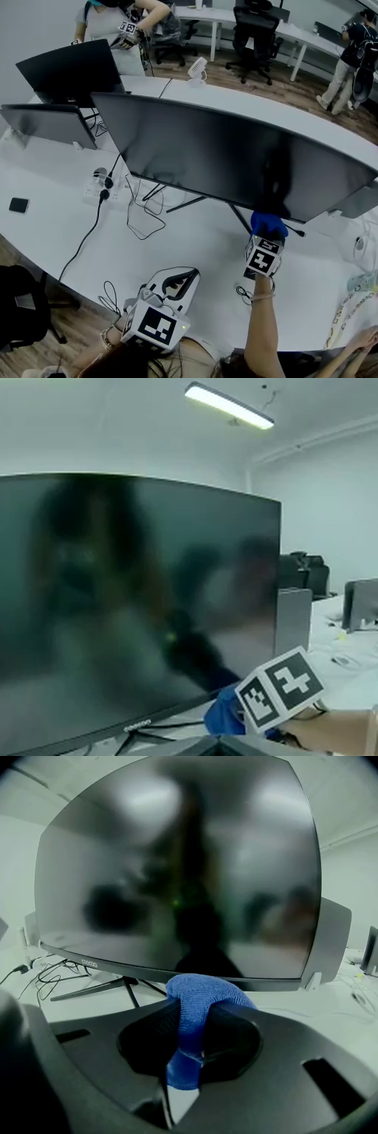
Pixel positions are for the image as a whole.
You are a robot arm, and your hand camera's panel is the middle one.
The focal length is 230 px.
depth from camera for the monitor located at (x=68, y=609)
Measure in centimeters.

25.7 centimeters

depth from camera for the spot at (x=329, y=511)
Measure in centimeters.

287.4 centimeters

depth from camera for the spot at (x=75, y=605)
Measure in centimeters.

26.1 centimeters

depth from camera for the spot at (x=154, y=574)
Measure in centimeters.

30.9 centimeters

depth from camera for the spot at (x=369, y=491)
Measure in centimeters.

242.4 centimeters

